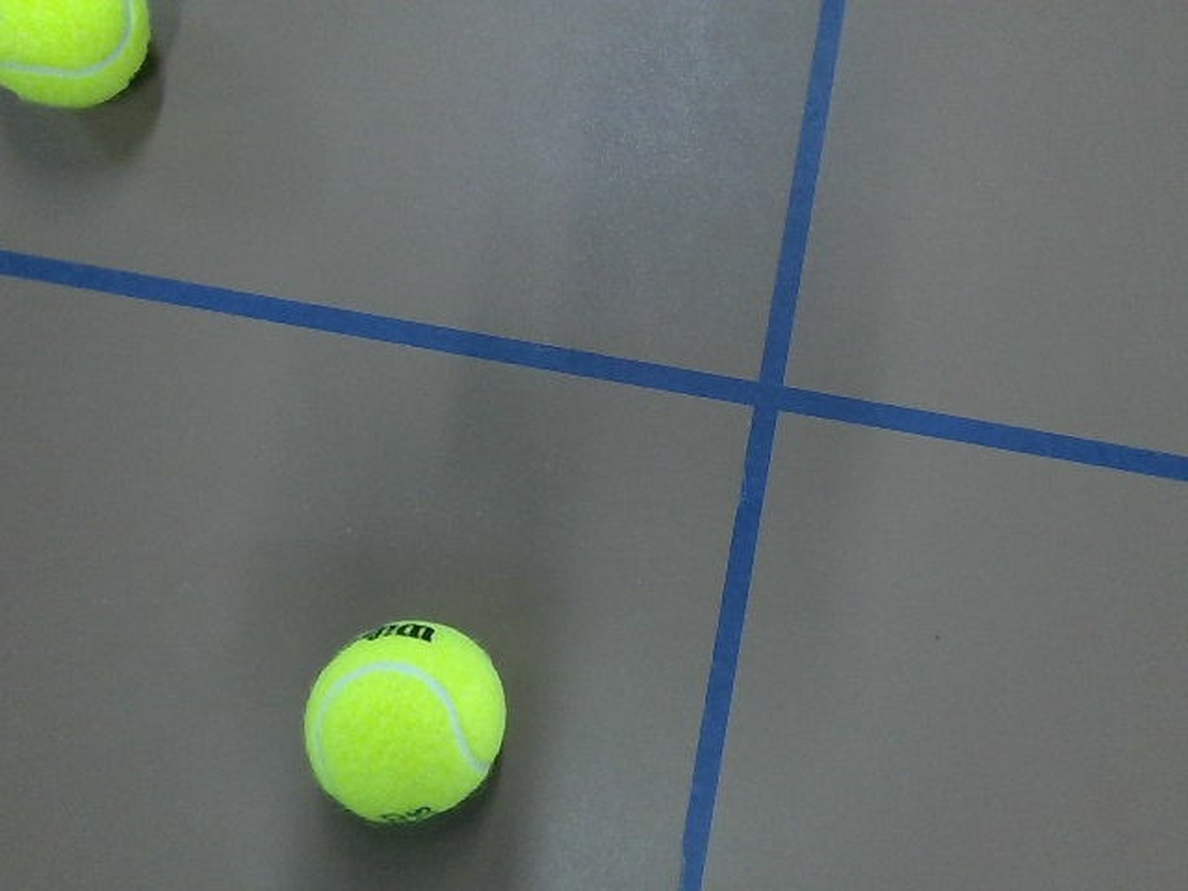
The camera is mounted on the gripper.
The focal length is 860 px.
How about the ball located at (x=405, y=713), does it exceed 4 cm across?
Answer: yep
